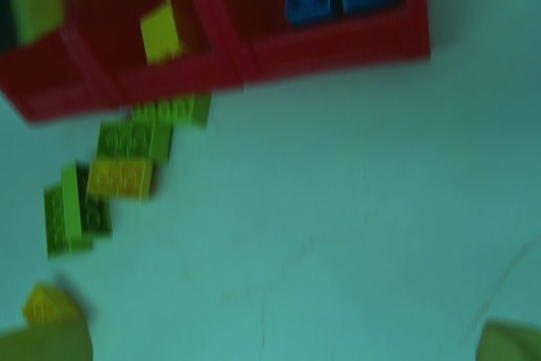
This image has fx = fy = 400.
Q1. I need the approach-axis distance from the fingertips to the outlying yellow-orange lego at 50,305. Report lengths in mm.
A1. 189

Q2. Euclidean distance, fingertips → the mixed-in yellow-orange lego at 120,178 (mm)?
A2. 274

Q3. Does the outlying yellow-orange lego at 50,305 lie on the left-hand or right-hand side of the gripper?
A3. left

